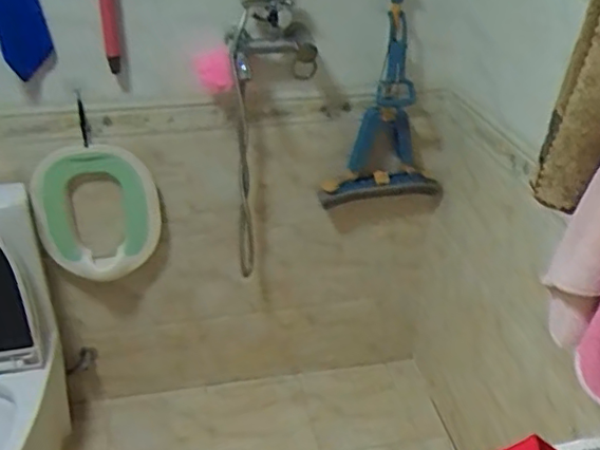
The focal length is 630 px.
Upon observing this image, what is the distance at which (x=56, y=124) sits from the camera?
144.8cm

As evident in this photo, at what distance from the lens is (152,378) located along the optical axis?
2005 mm

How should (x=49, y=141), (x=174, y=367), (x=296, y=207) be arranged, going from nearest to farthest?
(x=49, y=141)
(x=296, y=207)
(x=174, y=367)

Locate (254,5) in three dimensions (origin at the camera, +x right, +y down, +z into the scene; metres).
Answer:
(-0.098, -0.470, 1.341)

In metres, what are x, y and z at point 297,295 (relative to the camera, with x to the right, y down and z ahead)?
(-0.008, 0.207, 1.840)

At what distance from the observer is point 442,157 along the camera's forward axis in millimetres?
1760

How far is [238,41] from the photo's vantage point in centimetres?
142.3

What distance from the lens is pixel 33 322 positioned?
1439mm

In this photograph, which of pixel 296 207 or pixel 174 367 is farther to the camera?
pixel 174 367

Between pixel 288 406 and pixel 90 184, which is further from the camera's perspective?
pixel 288 406

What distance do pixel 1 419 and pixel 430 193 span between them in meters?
1.228

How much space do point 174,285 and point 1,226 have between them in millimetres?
517

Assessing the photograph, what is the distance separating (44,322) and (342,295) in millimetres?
828

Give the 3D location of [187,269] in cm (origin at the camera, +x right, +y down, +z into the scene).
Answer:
(-31.5, 12.6, 175.1)

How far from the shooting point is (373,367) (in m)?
2.009

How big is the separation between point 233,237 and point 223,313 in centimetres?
26.0

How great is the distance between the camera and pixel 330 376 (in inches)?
78.93

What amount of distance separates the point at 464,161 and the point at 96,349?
1.169 meters

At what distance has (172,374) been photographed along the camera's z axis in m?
1.973

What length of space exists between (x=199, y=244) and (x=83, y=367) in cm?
54.2

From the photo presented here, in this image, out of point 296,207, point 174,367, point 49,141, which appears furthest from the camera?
point 174,367

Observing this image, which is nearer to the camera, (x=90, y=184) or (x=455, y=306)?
(x=90, y=184)

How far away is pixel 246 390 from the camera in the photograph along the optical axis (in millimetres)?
1984
